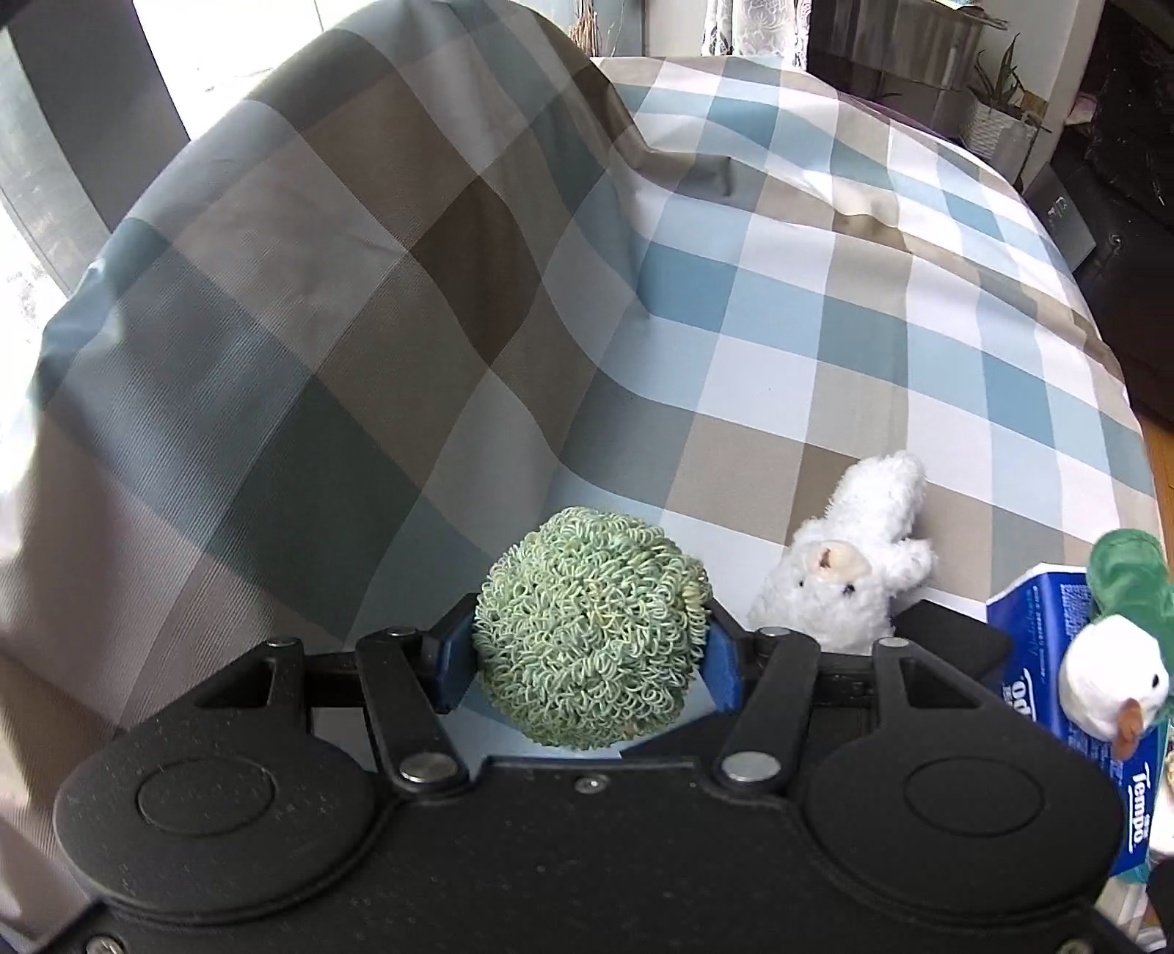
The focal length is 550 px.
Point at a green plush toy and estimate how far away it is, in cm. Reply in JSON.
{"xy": [588, 624], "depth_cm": 11.3}
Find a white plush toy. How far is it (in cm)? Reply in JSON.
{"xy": [833, 584], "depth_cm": 18.9}
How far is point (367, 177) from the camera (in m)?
0.159
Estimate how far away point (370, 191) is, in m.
0.160
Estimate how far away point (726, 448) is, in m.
0.276
